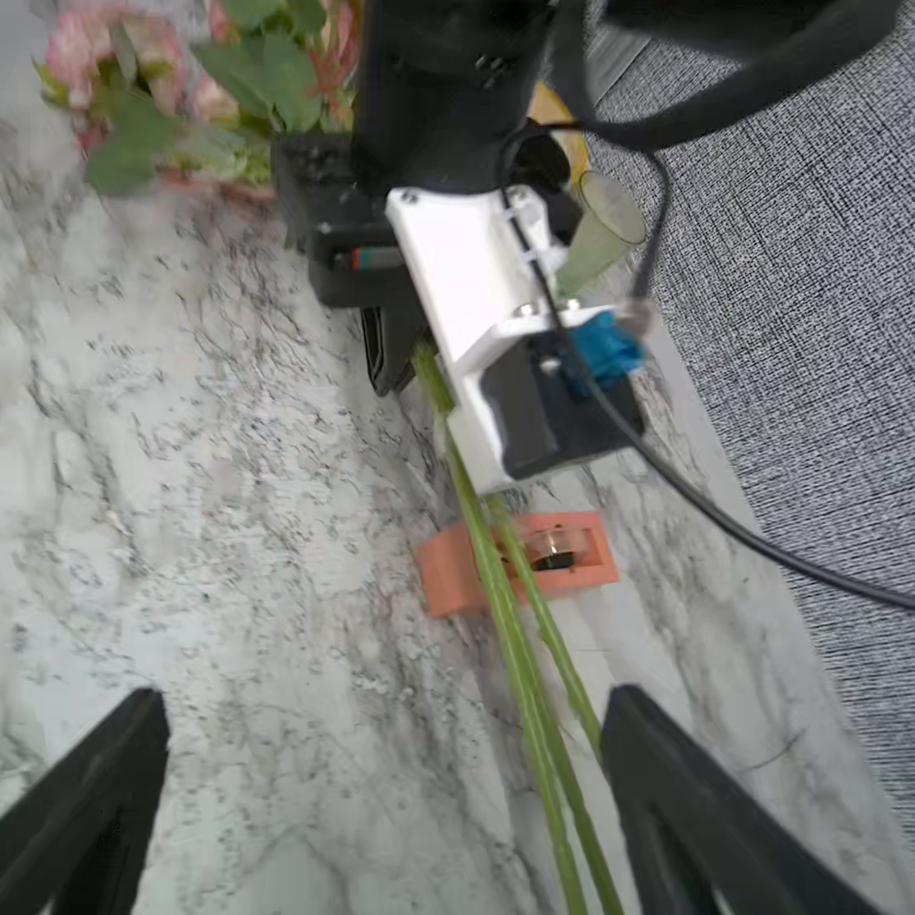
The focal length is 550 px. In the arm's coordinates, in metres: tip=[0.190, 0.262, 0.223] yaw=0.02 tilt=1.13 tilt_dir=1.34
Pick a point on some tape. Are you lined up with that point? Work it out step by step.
Tape: at (577, 566)
Spot straight below the gripper: (175, 780)
Gap right in the image ≈ 0.212 m
Gap up in the image ≈ 0.113 m
Image right, in the arm's axes = (cos(yaw), sin(yaw)) = (cos(0.02), sin(0.02)) = (1.000, 0.020)
Image up, in the arm's axes = (-sin(yaw), cos(yaw)) = (-0.020, 1.000)
Move = gap right × image right + gap up × image up = 0.212 × (1.000, 0.020) + 0.113 × (-0.020, 1.000) = (0.210, 0.117) m
Target = tip + move = (0.190, 0.262) + (0.210, 0.117) = (0.400, 0.379) m
Length of the move = √(0.210² + 0.117²) = 0.240 m
Lined up (within 0.02 m)? 0.240 ≥ 0.02, so no
